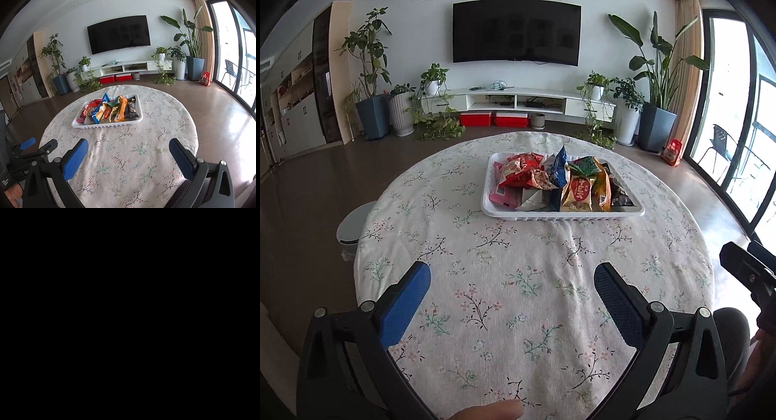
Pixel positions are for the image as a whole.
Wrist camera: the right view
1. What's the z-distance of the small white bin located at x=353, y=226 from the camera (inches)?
19.9 inches
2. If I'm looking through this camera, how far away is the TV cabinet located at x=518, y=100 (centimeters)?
189.6 centimeters
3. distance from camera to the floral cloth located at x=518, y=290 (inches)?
8.6 inches
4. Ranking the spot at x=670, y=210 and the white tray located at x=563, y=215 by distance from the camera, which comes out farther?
the spot at x=670, y=210
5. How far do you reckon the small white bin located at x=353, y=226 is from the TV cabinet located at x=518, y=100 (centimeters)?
192.2 centimeters
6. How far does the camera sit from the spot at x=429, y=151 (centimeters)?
159.5 centimeters
